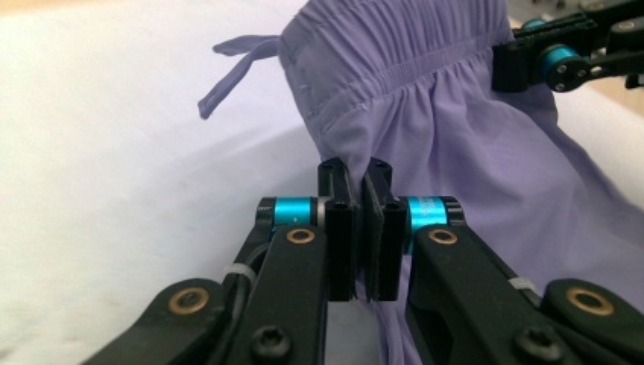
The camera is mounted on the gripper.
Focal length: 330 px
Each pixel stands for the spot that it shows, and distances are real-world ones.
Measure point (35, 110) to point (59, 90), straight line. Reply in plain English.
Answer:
Around 0.018 m, point to point.
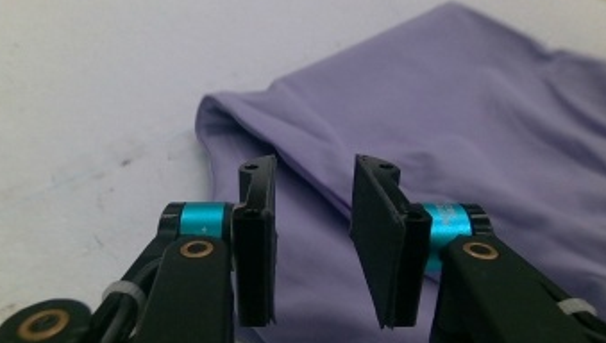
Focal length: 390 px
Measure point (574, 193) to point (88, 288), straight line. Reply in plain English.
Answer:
Around 0.202 m, point to point.
